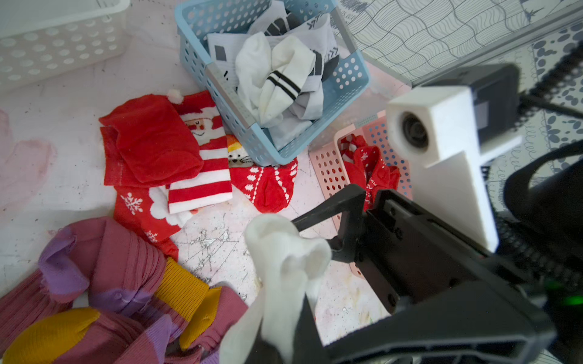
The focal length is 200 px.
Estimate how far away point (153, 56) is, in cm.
27.9
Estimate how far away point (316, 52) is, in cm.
33.3
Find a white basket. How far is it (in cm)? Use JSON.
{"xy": [57, 35], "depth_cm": 18.2}
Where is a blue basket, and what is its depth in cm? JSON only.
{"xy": [203, 17], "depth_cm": 26.0}
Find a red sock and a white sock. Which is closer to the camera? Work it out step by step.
Red sock: at (266, 183), depth ≈ 33.0 cm
White sock: at (292, 56), depth ≈ 29.2 cm
Comparison: 29.2 < 33.0
Answer: white sock
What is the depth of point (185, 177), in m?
0.250
